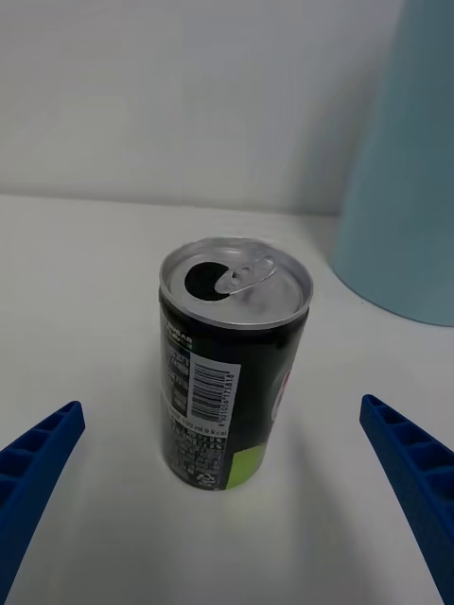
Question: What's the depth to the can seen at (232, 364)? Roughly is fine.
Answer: 12 centimetres

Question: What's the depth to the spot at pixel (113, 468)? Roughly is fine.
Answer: 17 centimetres

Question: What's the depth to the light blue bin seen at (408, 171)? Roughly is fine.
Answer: 24 centimetres

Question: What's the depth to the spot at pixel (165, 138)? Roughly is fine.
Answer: 37 centimetres

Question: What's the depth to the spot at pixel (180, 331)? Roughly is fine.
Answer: 12 centimetres

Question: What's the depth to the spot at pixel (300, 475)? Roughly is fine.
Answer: 18 centimetres

